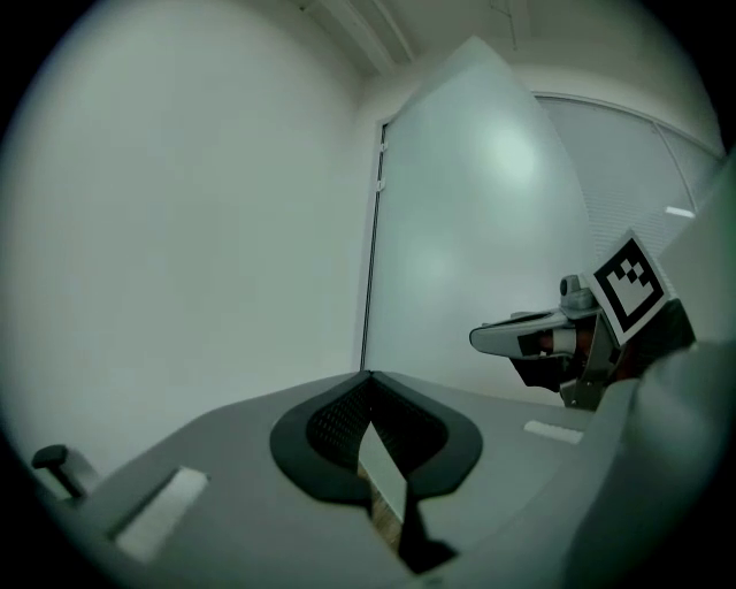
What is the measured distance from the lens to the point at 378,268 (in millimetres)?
891

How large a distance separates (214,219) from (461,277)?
0.951 metres

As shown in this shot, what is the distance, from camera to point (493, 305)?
0.607 metres

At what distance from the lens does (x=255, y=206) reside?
54.4 cm

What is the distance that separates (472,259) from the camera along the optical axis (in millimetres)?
666

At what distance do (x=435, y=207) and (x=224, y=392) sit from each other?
1178 millimetres

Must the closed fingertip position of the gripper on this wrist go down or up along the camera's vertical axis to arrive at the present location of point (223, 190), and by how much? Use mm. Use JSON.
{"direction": "up", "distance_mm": 404}

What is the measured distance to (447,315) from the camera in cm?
70.6

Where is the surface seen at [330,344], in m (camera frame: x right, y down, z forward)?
(-0.184, 0.252, 0.813)

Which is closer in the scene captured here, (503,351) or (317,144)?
(503,351)

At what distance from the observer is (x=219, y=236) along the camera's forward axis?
45.2cm

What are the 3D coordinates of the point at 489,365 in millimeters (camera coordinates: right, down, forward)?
(488, 293, 589)

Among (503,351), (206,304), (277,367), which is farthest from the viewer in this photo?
(277,367)

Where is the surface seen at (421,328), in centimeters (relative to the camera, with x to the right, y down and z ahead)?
(24.0, 16.2, 75.8)

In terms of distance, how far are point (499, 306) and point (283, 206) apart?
97.0 centimetres

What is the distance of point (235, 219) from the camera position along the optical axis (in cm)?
48.9

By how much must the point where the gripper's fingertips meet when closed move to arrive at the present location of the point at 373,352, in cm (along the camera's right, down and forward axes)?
(1.6, 25.6, 75.7)

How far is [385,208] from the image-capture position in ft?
2.950

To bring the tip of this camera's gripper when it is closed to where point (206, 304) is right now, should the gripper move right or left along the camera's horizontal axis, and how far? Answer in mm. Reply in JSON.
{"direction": "left", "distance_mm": 526}

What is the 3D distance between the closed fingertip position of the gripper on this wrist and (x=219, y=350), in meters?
0.641

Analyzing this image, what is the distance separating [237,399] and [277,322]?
34.4 centimetres

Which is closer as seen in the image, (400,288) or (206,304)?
(206,304)

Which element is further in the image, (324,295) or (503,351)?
(324,295)

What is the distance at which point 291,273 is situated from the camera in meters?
0.683

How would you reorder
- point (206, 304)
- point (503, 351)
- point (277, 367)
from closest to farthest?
point (503, 351) → point (206, 304) → point (277, 367)

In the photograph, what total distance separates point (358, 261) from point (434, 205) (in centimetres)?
47.7

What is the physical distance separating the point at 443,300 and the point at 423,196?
0.534 metres
